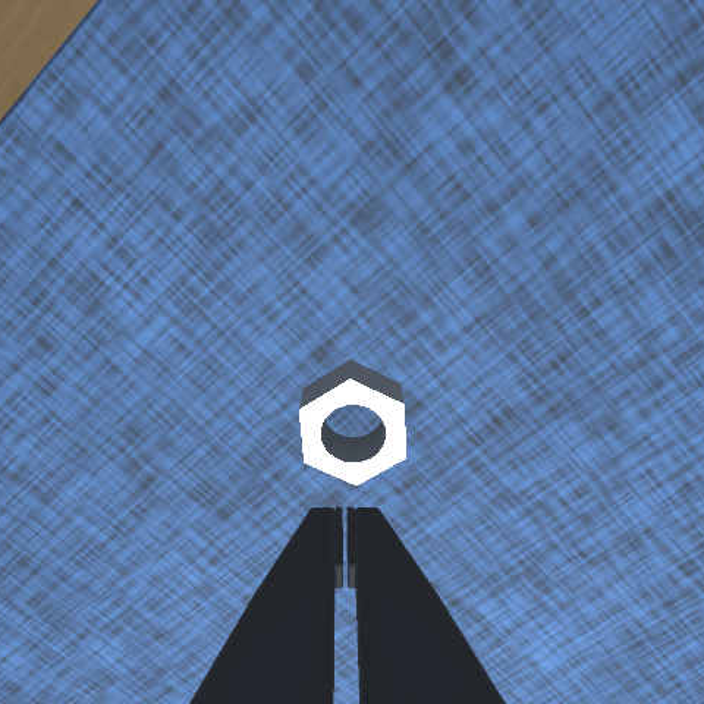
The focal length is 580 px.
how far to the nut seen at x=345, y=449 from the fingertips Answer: Looks like 0.071 m.
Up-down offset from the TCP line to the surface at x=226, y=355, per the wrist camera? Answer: Jog 0.015 m up.
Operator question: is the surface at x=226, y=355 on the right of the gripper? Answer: no
